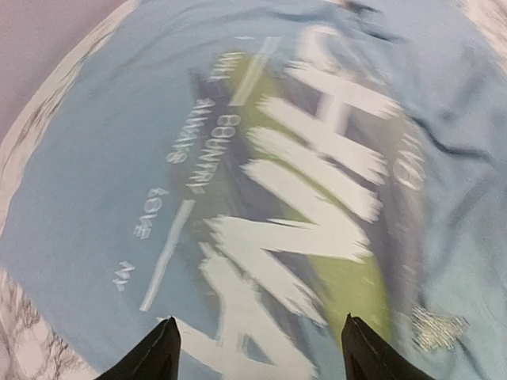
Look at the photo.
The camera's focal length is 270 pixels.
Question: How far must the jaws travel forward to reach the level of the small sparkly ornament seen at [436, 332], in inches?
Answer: It's 1.0 inches.

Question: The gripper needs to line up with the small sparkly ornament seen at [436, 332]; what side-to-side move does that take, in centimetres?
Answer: Probably 12.2 centimetres right.

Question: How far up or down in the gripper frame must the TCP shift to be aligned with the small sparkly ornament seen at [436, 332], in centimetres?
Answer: The gripper should go 5.8 centimetres down.

